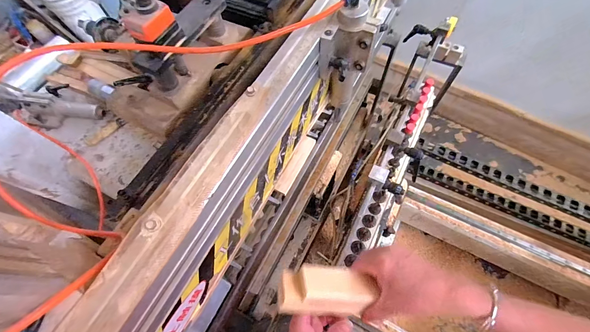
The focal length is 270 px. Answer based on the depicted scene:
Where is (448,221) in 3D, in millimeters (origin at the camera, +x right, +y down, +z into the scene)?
(633, 229, 1108)

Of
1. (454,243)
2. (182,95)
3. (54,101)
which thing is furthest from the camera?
(454,243)

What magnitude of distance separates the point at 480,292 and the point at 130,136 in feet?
2.626

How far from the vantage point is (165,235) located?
0.236 metres

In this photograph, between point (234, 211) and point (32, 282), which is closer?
point (32, 282)

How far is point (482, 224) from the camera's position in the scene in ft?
3.491

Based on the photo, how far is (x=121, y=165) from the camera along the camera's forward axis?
68.6 cm

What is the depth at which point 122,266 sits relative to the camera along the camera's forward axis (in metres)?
0.224

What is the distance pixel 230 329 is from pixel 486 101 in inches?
61.53

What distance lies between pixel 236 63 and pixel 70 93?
511 millimetres

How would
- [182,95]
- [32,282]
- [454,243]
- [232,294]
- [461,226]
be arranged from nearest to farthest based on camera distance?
[32,282] → [232,294] → [182,95] → [461,226] → [454,243]

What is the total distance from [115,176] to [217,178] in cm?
55.2

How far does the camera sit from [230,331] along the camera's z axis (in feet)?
1.575

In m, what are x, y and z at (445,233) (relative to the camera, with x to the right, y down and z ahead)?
(0.662, 0.294, 1.181)

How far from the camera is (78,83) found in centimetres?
74.9

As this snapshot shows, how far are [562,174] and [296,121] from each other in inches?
66.53

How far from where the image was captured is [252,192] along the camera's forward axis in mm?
355

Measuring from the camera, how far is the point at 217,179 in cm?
26.4

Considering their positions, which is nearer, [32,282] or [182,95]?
[32,282]

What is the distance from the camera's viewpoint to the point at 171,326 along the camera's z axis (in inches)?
12.03

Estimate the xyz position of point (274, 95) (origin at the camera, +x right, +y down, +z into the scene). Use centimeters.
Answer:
(-2.3, -8.1, 30.8)

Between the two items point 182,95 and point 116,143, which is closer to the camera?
point 182,95

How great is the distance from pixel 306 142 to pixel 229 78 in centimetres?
22.2
